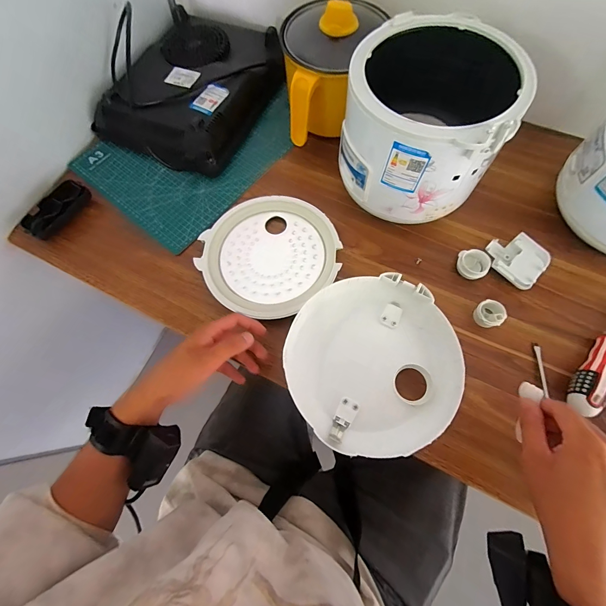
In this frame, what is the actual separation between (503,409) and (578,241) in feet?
0.98

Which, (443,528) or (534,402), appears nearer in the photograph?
(534,402)

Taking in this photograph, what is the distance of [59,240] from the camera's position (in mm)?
500

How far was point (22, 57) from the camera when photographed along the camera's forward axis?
413 millimetres

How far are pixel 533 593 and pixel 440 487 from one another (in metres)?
0.23

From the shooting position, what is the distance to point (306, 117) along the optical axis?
48.3 cm

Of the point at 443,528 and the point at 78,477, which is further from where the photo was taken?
the point at 443,528

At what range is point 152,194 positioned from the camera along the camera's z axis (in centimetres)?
53.0

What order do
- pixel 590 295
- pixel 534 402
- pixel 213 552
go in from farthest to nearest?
pixel 590 295 → pixel 534 402 → pixel 213 552

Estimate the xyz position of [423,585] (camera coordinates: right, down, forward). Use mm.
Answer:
(173, 406, 447)

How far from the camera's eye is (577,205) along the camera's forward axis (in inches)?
17.14

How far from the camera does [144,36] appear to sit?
0.61 metres

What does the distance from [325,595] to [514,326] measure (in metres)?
0.39

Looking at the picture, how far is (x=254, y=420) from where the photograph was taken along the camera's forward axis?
58.7cm

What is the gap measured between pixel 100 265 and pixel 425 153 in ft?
1.60

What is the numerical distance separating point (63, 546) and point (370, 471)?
39.0cm

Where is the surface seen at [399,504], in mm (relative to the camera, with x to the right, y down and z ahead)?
(149, 312, 482)

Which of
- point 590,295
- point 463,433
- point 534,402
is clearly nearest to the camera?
point 534,402

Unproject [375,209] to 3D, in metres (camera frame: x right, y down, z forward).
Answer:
(0.105, -0.136, 0.454)

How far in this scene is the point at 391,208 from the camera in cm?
43.8

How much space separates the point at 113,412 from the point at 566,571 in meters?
0.42

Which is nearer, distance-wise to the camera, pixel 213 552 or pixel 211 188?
pixel 213 552

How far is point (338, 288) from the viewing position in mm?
397
